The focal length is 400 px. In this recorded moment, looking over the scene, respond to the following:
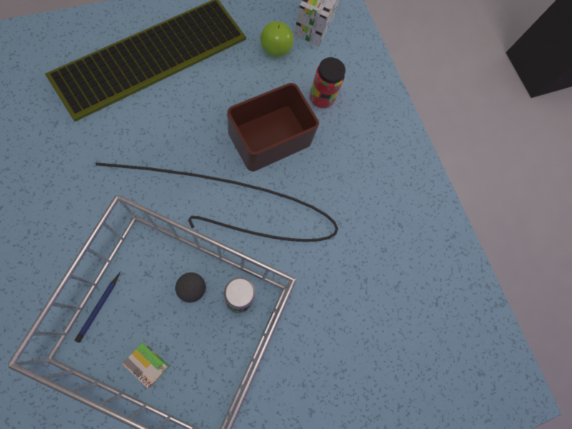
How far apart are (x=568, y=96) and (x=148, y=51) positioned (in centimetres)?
182.0

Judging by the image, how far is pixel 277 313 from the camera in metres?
0.662

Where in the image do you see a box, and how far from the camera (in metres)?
(314,19), 0.918 metres

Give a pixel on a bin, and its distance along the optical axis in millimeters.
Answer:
(272, 126), 910 millimeters

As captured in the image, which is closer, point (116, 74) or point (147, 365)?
point (147, 365)

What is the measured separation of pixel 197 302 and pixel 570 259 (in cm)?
151.3

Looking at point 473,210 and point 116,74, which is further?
point 473,210

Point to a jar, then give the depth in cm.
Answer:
[327,82], 84.7 cm

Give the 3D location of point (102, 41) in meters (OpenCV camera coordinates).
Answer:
(-0.422, -0.399, 0.924)

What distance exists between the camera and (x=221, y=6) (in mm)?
973

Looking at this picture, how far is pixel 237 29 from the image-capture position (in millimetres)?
956

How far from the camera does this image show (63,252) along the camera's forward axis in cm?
78.2

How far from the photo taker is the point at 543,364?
1443 millimetres

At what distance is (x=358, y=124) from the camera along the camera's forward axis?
942mm

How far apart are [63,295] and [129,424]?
0.297 metres

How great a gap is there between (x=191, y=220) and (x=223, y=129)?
0.221 meters

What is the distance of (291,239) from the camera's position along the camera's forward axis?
83.7cm

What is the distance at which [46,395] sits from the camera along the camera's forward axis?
2.328 ft

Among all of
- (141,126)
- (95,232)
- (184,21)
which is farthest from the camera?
(184,21)

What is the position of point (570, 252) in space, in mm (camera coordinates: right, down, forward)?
(1123, 151, 1584)
